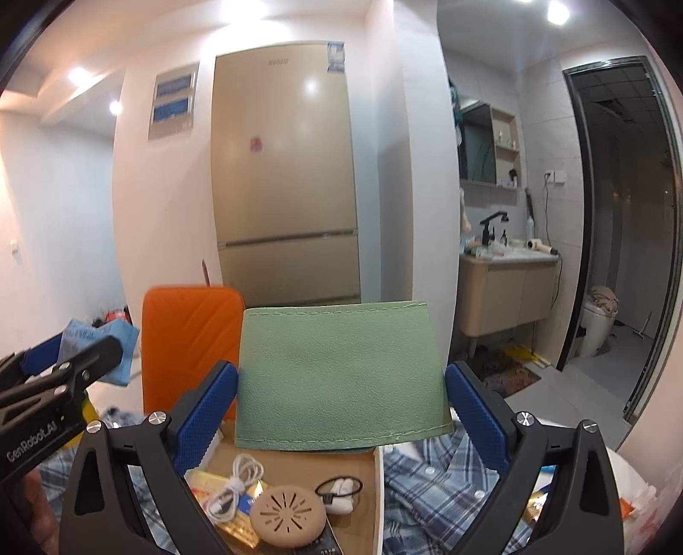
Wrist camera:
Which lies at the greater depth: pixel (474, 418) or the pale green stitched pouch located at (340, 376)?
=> The pale green stitched pouch located at (340, 376).
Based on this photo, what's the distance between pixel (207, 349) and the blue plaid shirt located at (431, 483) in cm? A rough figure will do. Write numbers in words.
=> Fifty-one centimetres.
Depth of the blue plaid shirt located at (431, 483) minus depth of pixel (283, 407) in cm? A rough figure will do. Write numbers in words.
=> Thirteen centimetres.
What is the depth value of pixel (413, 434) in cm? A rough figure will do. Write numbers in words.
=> Ten centimetres.
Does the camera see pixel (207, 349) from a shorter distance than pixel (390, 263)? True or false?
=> True.
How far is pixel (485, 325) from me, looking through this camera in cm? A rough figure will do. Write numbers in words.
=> One hundred twenty-three centimetres.
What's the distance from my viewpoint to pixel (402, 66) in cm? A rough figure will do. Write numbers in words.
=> Eighty-two centimetres.
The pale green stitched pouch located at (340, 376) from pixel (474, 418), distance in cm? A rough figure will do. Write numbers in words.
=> Six centimetres.
